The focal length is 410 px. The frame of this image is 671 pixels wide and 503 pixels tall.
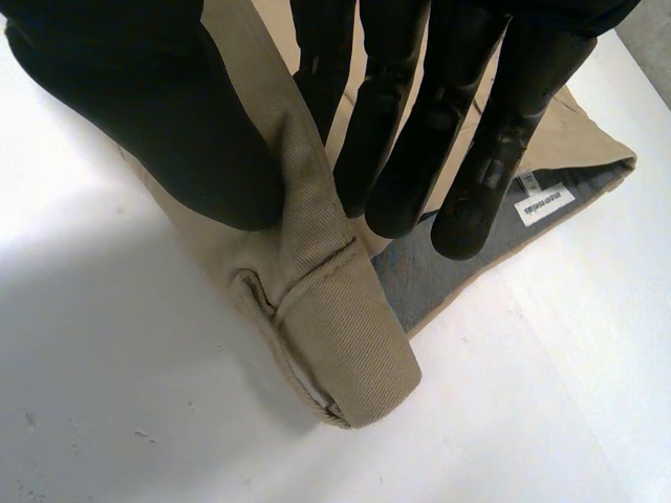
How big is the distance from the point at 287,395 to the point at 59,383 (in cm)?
7.4

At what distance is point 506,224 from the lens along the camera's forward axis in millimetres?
254

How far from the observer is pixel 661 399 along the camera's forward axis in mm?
280

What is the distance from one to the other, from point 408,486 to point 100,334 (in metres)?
0.130

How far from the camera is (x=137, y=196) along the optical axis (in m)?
0.154

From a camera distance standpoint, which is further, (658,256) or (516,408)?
(658,256)

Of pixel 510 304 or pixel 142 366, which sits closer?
pixel 142 366

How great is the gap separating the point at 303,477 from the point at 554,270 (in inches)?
8.42

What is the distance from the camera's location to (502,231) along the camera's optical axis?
0.250 m

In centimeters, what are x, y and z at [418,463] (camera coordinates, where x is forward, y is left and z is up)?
(17.2, -3.6, -9.0)

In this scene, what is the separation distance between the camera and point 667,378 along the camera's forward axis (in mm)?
293

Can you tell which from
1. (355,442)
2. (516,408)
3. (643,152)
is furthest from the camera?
(643,152)

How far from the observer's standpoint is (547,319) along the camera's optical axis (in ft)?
0.823

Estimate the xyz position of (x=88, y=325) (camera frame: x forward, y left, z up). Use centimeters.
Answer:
(13.2, 7.8, -2.5)

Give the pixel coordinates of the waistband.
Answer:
(337, 325)

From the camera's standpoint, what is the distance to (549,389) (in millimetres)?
228

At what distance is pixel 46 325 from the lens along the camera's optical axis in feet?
0.416

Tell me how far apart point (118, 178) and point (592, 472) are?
27.4 cm
